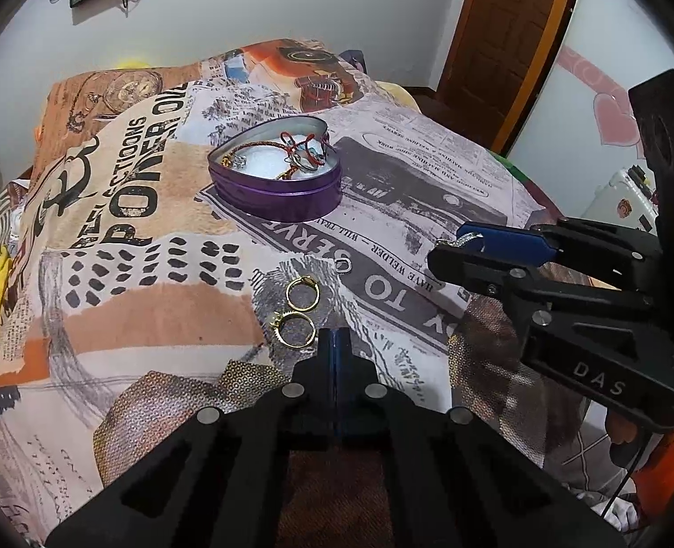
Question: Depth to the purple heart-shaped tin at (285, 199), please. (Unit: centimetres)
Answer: 16.6 centimeters.

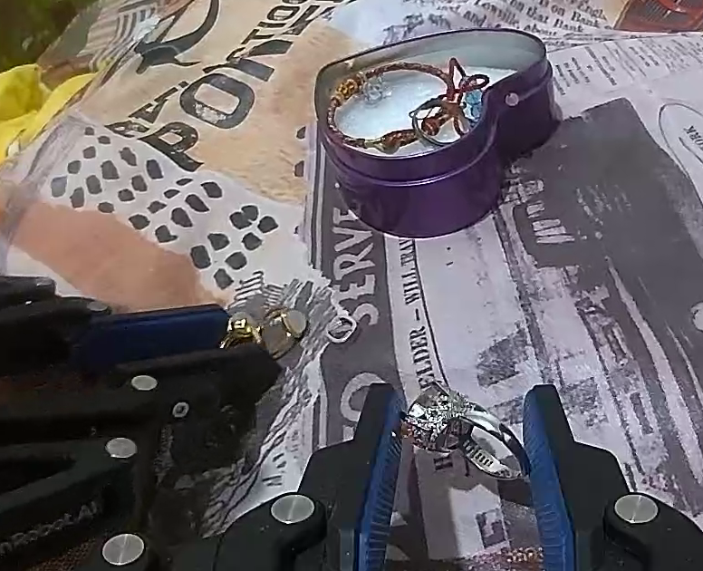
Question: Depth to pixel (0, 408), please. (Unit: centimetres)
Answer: 11.0 centimeters.

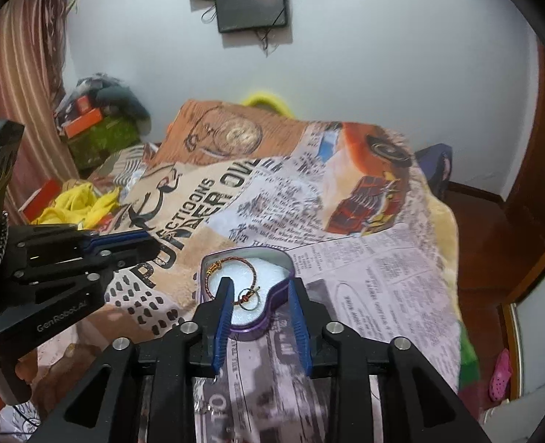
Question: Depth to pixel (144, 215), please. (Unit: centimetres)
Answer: 30.7 centimeters.

